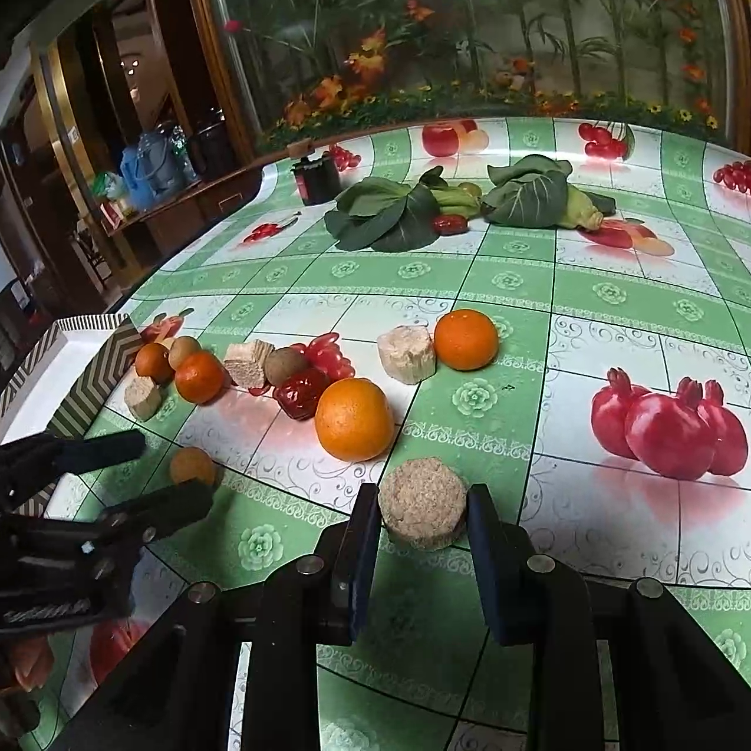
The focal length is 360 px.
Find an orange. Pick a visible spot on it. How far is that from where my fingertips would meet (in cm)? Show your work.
Where the fingertips would meet: at (419, 504), depth ≈ 12.9 cm
Orange: at (353, 414), depth ≈ 13.8 cm
Forward = object depth - fingertip depth = 13.8 - 12.9 = 0.9 cm
Right of the fingertips ≈ -2.5 cm
Down from the fingertips ≈ -3.3 cm
Total distance = sqrt(forward^2 + right^2 + down^2) = sqrt(0.9^2 + (-2.5)^2 + (-3.3)^2) = 4.2 cm
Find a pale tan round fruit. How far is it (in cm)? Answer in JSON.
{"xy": [189, 464], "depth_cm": 14.7}
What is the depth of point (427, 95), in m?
0.870
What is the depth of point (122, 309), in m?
0.341
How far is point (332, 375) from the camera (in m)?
0.193
